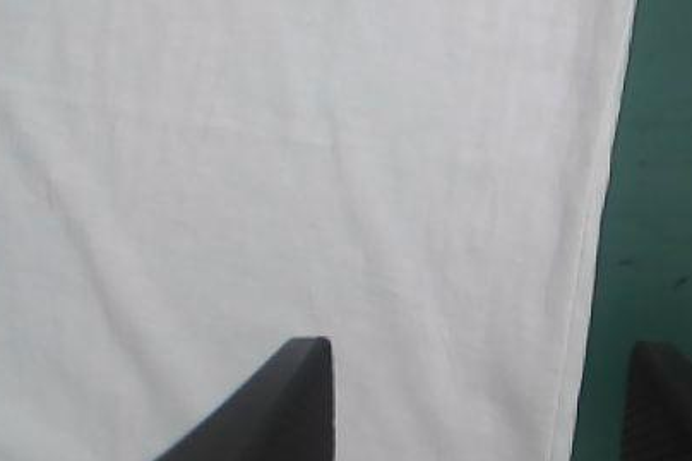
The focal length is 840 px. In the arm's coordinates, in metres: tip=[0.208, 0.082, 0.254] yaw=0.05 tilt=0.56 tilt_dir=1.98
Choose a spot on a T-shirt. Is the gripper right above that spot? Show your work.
T-shirt: at (266, 64)
Going straight down, the gripper lands at: (579, 352)
Gap right in the image ≈ -0.121 m
Gap up in the image ≈ 0.106 m
Image right, in the arm's axes = (cos(yaw), sin(yaw)) = (cos(0.05), sin(0.05)) = (0.999, 0.050)
Image up, in the arm's axes = (-sin(yaw), cos(yaw)) = (-0.050, 0.999)
Move = gap right * image right + gap up * image up = -0.121 * (0.999, 0.050) + 0.106 * (-0.050, 0.999) = (-0.126, 0.100) m
Target = tip + move = (0.208, 0.082) + (-0.126, 0.100) = (0.082, 0.182) m
Distance to move = sqrt((-0.126)^2 + 0.100^2) = 0.161 m
Lined up (within 0.02 m)? 0.161 >= 0.02, so no
